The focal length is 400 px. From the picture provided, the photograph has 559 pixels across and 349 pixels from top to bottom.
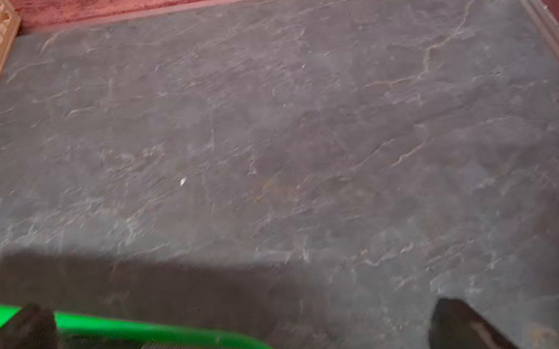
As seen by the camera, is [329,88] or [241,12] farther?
[241,12]

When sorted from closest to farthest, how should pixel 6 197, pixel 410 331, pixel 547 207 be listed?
pixel 410 331
pixel 547 207
pixel 6 197

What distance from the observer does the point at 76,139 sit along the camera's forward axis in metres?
0.50

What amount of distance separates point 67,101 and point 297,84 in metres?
0.32

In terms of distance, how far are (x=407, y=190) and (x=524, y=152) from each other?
0.13m

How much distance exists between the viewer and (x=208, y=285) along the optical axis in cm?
41.4

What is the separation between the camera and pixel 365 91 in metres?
0.50

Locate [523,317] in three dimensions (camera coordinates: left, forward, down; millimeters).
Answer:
(-202, 387, 107)

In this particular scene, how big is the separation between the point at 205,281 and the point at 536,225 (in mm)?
320

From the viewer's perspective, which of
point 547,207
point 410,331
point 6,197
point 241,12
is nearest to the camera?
point 410,331

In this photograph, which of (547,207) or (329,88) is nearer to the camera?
(547,207)

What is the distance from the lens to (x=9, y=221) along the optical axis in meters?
0.46

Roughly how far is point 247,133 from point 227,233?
0.12 m

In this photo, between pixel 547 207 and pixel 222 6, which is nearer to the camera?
pixel 547 207

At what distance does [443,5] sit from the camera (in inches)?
21.99

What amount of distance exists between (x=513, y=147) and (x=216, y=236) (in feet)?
1.07

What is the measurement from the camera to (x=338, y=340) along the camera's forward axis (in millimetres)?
387

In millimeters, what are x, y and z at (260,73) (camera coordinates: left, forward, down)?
(26, 528, -127)

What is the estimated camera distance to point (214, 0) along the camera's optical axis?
0.62 meters

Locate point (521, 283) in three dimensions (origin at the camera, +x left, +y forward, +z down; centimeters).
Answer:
(-20.9, 39.9, 8.4)

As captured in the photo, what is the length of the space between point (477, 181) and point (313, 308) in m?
0.21

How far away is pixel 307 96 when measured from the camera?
0.51 m

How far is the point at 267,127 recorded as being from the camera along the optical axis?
49.0 cm
